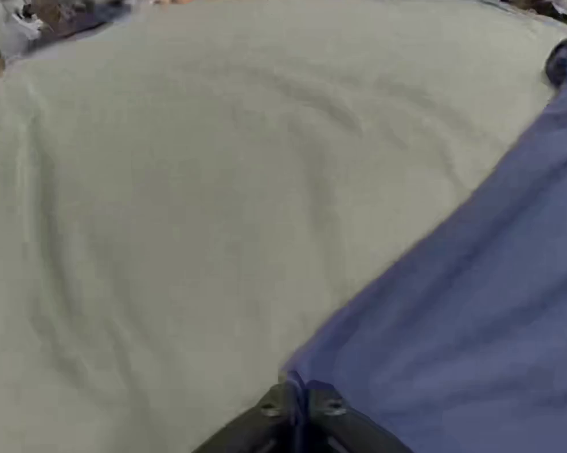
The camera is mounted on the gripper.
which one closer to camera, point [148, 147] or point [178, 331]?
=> Point [178, 331].
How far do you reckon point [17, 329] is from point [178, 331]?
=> 4 inches.
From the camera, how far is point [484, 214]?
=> 7 inches.
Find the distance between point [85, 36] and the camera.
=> 24 inches.
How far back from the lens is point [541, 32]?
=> 20 inches.
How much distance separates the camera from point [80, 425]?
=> 4 inches.
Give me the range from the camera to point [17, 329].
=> 5 inches.
